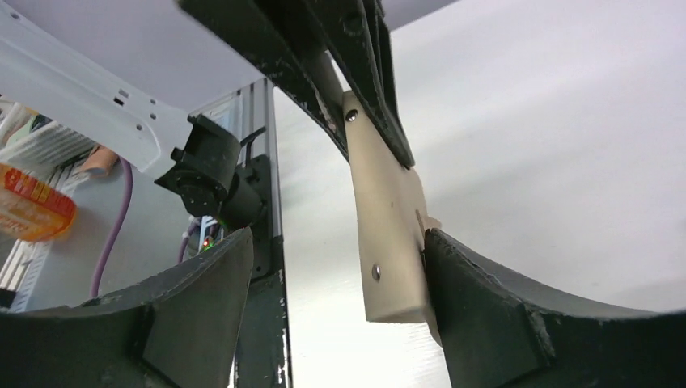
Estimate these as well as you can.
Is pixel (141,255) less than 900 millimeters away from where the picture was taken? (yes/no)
Yes.
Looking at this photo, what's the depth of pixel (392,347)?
318 millimeters.
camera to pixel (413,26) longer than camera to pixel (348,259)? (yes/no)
Yes.
